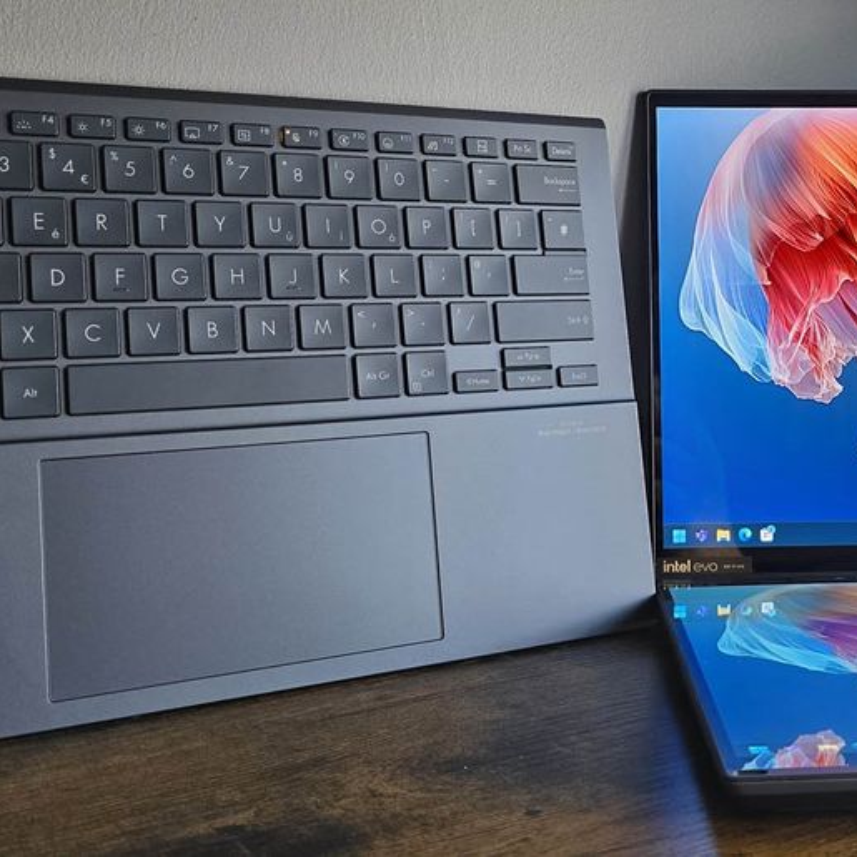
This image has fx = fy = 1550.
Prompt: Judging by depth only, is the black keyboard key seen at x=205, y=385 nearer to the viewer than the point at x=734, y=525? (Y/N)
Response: Y

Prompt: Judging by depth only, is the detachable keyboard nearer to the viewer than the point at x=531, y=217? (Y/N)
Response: Y

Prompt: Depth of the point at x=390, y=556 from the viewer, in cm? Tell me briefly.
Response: 51.1 cm or so.

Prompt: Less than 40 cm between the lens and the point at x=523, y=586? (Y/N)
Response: N

